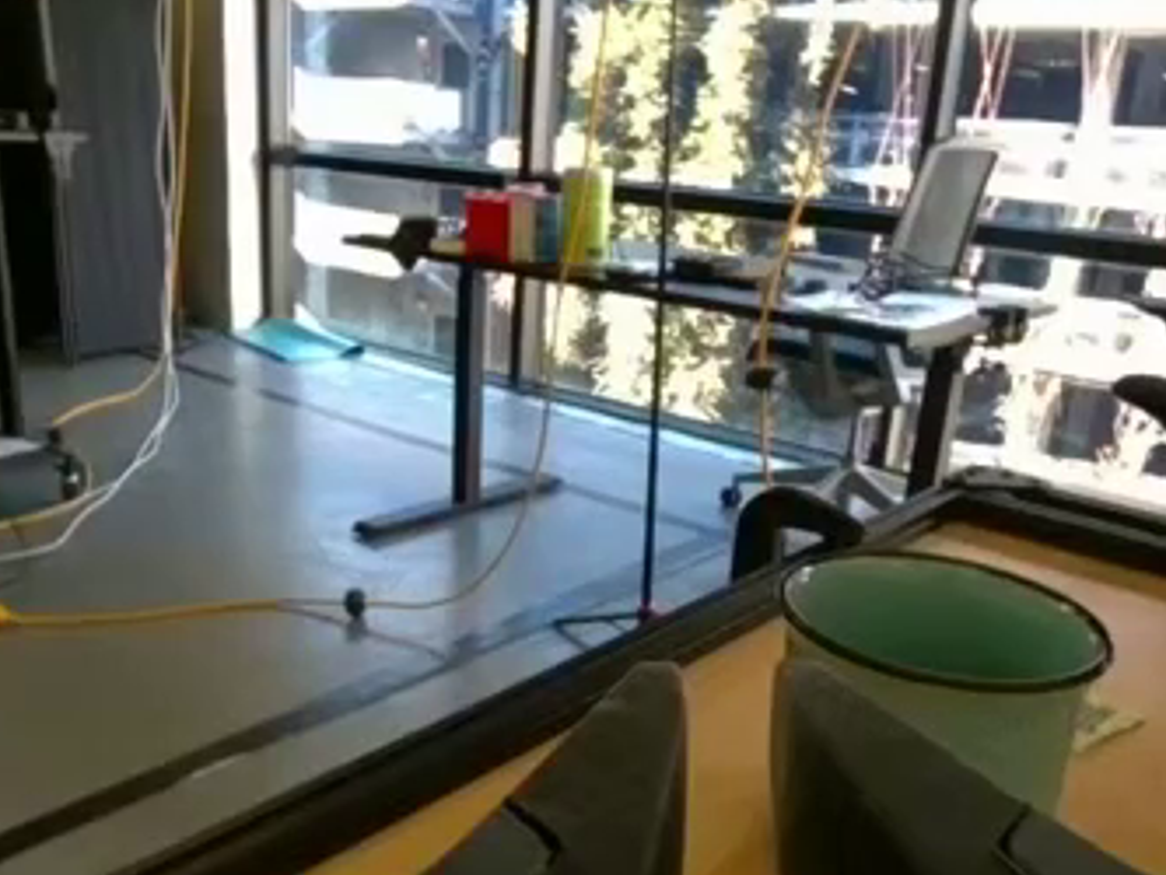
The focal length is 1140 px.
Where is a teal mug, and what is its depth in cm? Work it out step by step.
Location: (922, 607)
Opposite edges: (791, 572), (1076, 714)
Size in pixels = √((1076 − 791)² + (714 − 572)²) = 318 px
Physical size ≈ 10.7 cm
Distance from the camera = focal length × physical size / size in pixels = 1140 × 10.7 / 318 = 38.4 cm
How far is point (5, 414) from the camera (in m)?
3.285
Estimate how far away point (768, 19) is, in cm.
340.0
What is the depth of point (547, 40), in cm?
390.1
